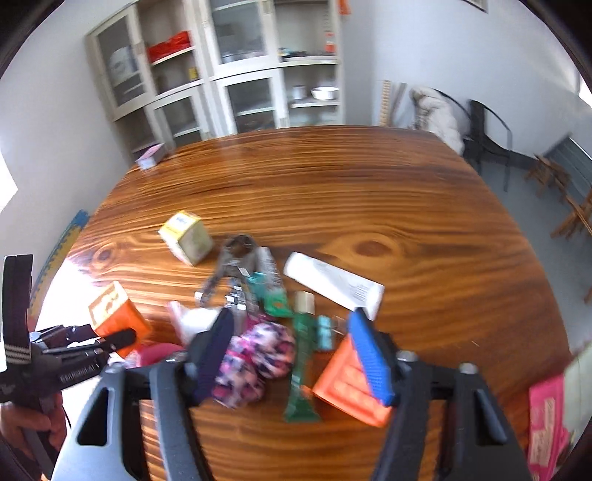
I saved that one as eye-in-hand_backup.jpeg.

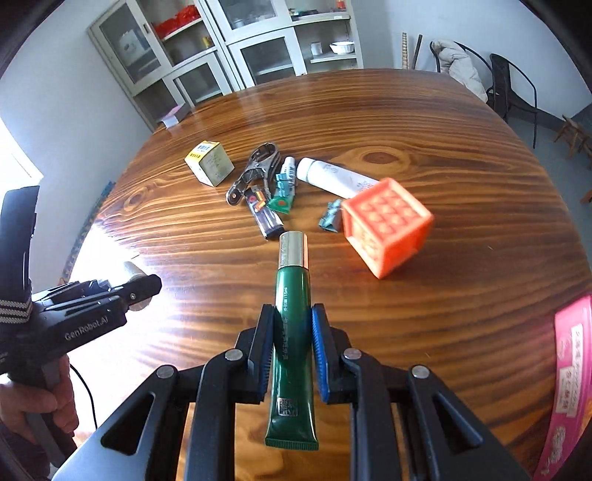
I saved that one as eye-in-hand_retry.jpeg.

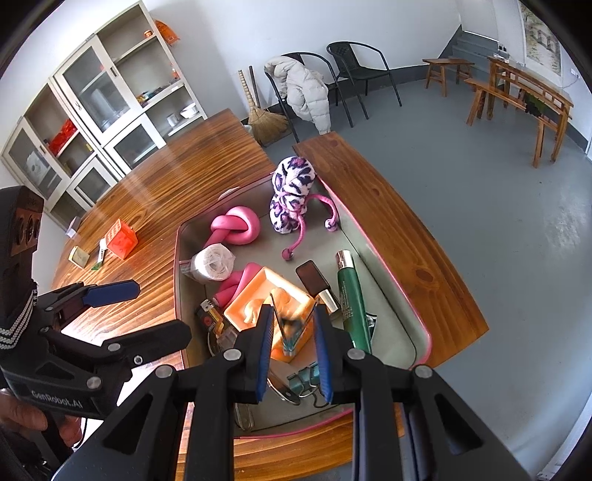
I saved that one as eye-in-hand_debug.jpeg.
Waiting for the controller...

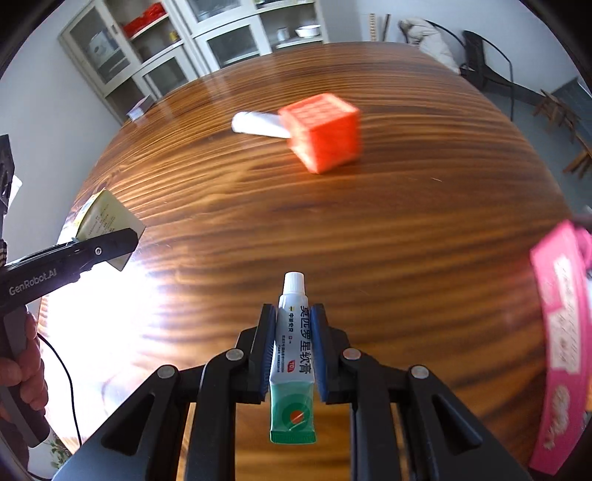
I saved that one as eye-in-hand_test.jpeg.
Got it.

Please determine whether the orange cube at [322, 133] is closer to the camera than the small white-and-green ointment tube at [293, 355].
no
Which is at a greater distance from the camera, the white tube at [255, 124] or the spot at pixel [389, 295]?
the white tube at [255, 124]
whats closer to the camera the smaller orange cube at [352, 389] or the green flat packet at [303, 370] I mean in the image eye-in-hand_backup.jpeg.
the smaller orange cube
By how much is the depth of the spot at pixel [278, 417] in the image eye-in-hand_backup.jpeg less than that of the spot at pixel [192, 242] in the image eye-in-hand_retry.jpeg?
10.9cm
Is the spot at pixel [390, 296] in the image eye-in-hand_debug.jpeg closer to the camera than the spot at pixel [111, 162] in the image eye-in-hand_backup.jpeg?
yes
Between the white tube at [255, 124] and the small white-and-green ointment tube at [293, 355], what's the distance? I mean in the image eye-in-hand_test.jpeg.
24.5cm
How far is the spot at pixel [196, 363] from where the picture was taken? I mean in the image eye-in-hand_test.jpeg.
15.5cm
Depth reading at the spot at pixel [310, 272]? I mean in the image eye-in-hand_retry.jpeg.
20.8cm
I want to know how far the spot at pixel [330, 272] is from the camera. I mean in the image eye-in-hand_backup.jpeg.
22.8cm
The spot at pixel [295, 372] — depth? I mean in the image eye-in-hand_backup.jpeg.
17.8cm
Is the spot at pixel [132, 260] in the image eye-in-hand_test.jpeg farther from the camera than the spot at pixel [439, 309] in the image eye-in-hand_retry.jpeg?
yes
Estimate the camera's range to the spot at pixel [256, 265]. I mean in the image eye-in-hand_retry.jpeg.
22.7cm
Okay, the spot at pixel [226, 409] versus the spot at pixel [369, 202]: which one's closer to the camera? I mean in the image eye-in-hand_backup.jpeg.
the spot at pixel [226, 409]
